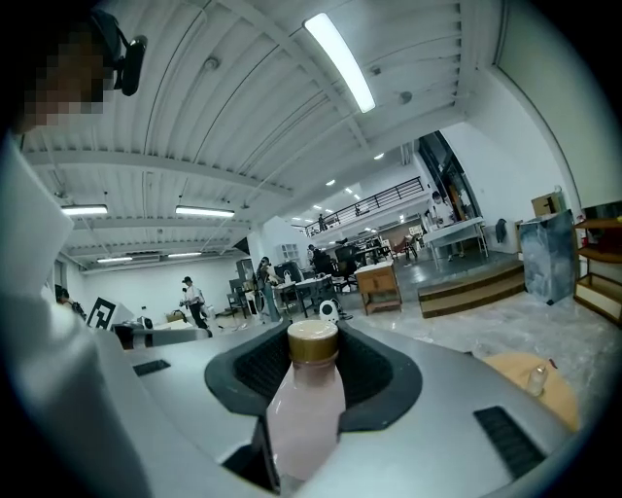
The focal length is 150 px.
How much farther into the scene does point (208, 199) lie than point (376, 279)? Answer in m.
Roughly 0.43 metres.
distance camera point (439, 293)
Answer in m.
Roughly 1.66 metres.
Q: distance between point (208, 199) and point (376, 279)? Answer in m.
Roughly 3.54 metres.
Please determine whether point (353, 282) is closer to the camera than point (305, 224). Reply YES or NO.
YES.
I'd like to know which is nearer the camera: point (231, 290) or point (325, 266).
Point (325, 266).
Distance from point (353, 282) to point (439, 293)? Answer in m.
Roughly 1.90 metres.
